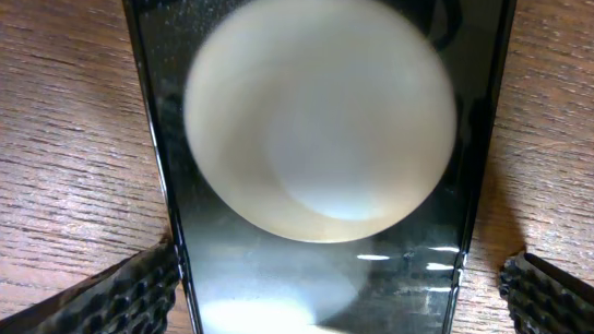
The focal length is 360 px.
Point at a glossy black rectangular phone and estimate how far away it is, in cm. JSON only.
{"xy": [368, 288], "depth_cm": 9.8}
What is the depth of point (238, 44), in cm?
7.1
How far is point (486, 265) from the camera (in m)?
0.096
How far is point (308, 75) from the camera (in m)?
0.072
